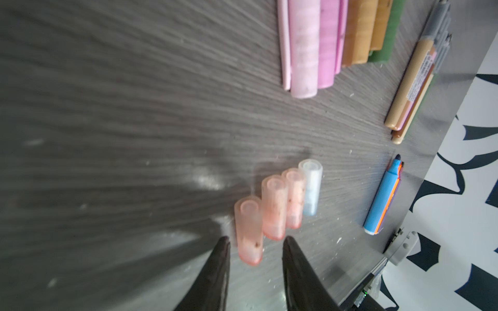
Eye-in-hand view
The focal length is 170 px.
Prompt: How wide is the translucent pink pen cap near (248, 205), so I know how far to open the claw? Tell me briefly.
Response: 1.4 cm or so.

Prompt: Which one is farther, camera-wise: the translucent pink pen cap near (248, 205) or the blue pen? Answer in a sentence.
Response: That would be the blue pen.

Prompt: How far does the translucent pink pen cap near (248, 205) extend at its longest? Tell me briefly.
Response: 3.7 cm.

